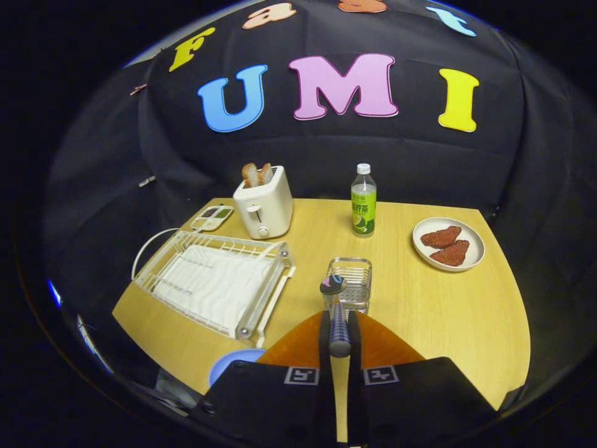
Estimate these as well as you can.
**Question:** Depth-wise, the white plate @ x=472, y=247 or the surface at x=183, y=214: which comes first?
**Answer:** The white plate @ x=472, y=247

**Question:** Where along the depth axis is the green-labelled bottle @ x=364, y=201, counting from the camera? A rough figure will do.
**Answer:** 447 mm

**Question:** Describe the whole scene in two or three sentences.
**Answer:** A wide fisheye view shows a light wooden table with kitchen items on it, set in front of a black cloth backdrop decorated with colourful letters. A gripper reaches in from the bottom of the picture.

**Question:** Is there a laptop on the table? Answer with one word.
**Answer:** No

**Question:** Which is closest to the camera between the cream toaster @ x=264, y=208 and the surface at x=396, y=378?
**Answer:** The surface at x=396, y=378

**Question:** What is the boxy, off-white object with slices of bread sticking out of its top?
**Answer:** It is a toaster.

